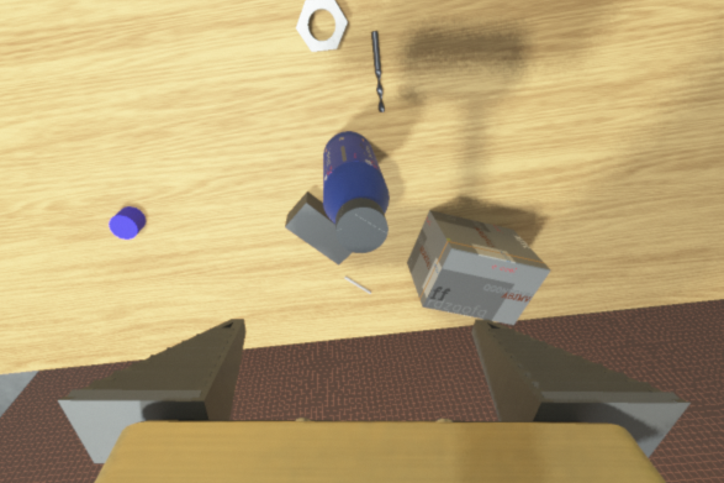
gripper advance to level with the bottle at pixel x=354, y=193 (mm) = 102
fingertips to the drill bit at pixel x=378, y=68 (mm) = 26 right; 69 up; 216 forward
gap fingertips the box at pixel x=474, y=268 (mm) = 202
depth to the block at pixel x=316, y=227 (mm) = 333
